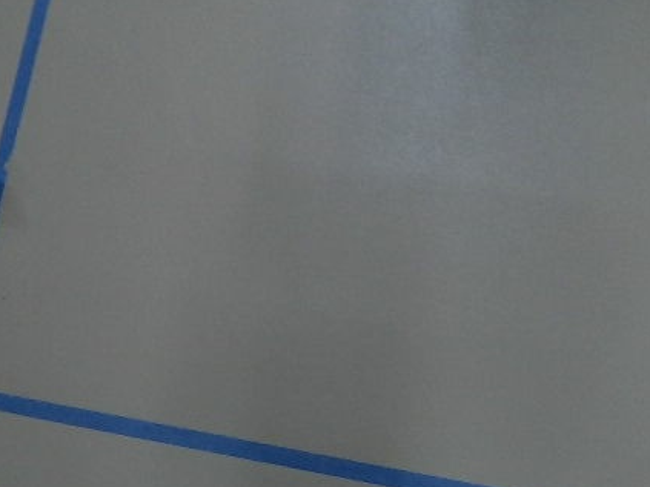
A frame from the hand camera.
- In the actual world, the surface at <632, 246> is how far from the surface at <314, 423>?
- Approx. 19.1 cm.
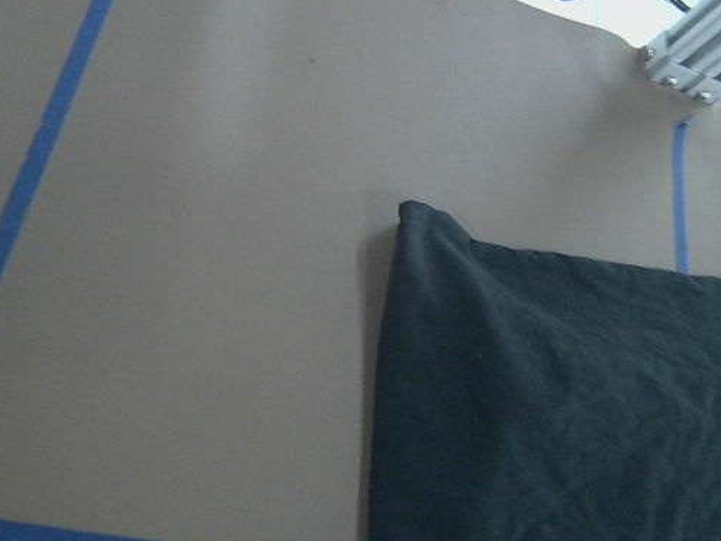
- In the actual world, the surface at <121, 448> is how far from the surface at <507, 245>?
- Approx. 24.4 cm.
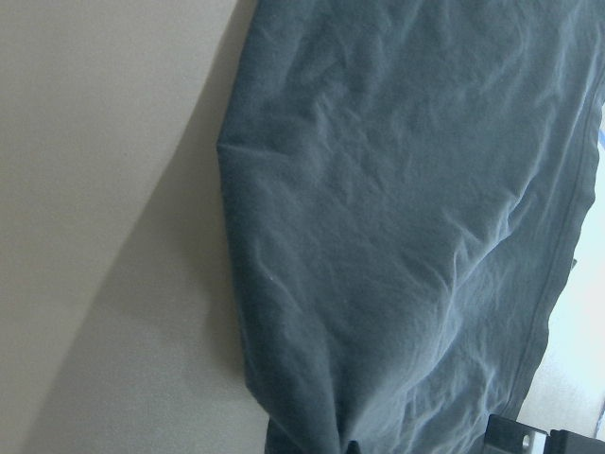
- In the actual world, the surface at <505, 266> is how far from the surface at <449, 59>?
- Approx. 16.4 cm.
